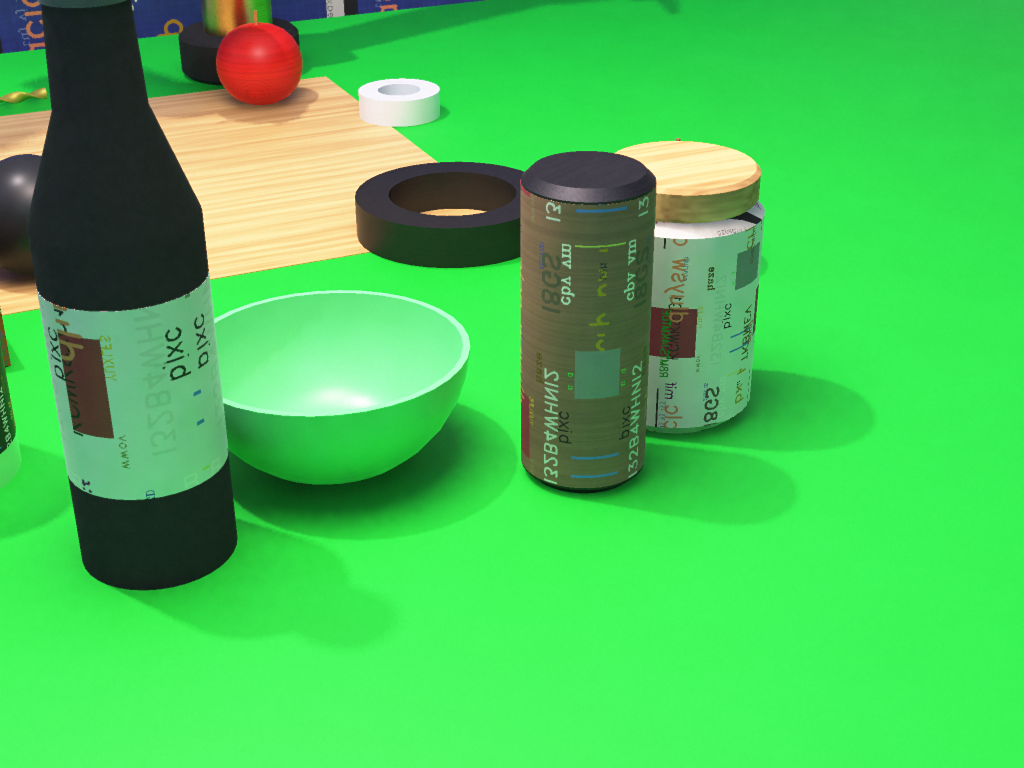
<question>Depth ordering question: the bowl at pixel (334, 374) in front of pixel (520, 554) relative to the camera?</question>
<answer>no</answer>
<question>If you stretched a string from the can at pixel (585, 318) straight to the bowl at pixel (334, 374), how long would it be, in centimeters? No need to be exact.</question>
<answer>15 cm</answer>
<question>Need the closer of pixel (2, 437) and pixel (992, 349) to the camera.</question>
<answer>pixel (2, 437)</answer>
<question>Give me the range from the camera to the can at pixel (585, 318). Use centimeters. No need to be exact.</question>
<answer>57 cm</answer>
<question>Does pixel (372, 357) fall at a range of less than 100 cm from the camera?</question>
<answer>yes</answer>
